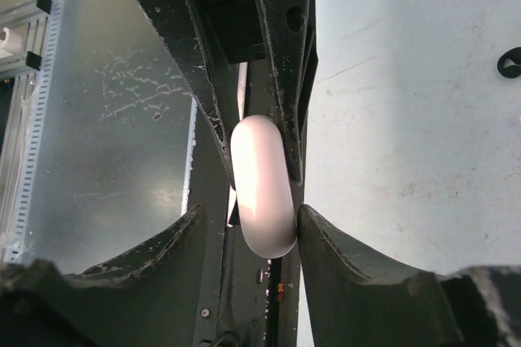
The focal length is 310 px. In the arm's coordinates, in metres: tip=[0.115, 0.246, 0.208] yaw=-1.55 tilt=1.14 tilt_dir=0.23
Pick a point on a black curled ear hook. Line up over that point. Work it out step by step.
Black curled ear hook: at (514, 61)
Spot straight below the gripper: (250, 211)
Gap right in the picture: about 0.175 m
Gap up in the picture: about 0.143 m
Picture right, in the arm's axes = (cos(yaw), sin(yaw)) = (cos(-1.55), sin(-1.55)) = (0.021, -1.000)
Picture up, in the arm's axes = (-sin(yaw), cos(yaw)) = (1.000, 0.021)
Move = gap right * picture right + gap up * picture up = 0.175 * (0.021, -1.000) + 0.143 * (1.000, 0.021) = (0.147, -0.172) m
Goal = tip + move = (0.115, 0.246) + (0.147, -0.172) = (0.262, 0.074) m
Distance to move = sqrt(0.147^2 + (-0.172)^2) = 0.226 m
Already lined up (within 0.02 m)? 0.226 >= 0.02, so no
